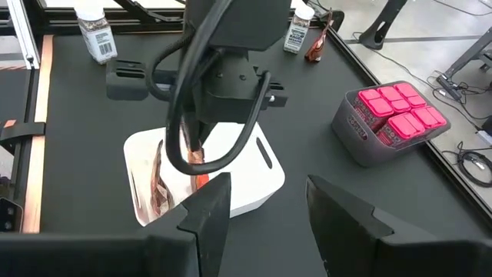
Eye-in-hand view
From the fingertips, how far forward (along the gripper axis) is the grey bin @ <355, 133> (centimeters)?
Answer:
34.7 cm
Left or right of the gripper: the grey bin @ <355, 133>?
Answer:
Right
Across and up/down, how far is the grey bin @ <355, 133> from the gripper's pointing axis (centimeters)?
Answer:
Right by 19.3 cm / down by 9.8 cm
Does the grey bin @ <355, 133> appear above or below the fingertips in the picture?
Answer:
Above
